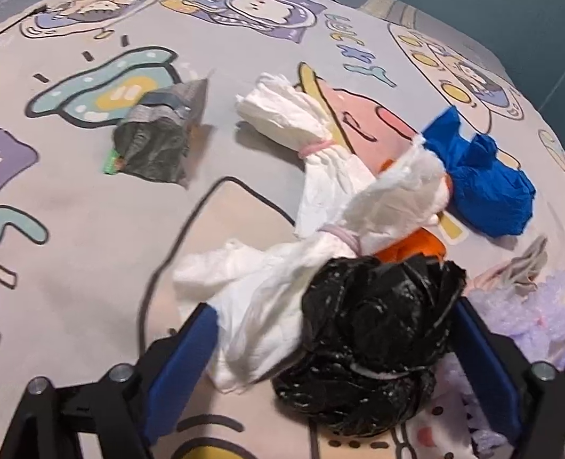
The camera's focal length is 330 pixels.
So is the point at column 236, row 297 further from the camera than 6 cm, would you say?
Yes
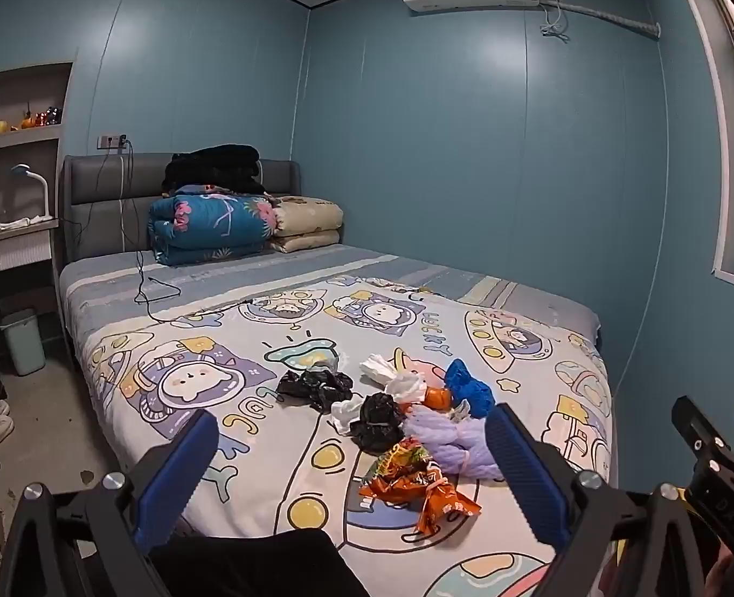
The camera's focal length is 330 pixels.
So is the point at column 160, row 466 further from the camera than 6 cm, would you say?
Yes
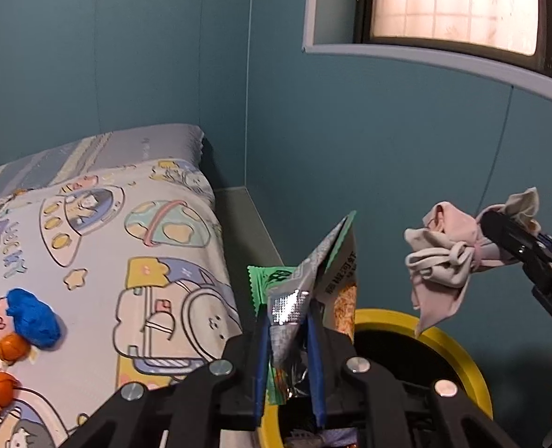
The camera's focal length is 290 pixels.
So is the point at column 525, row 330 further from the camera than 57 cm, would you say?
No
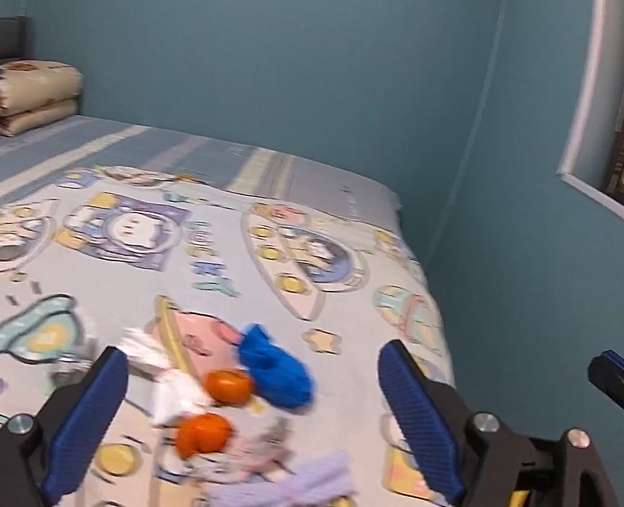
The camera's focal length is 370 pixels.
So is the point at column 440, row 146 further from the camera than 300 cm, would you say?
No
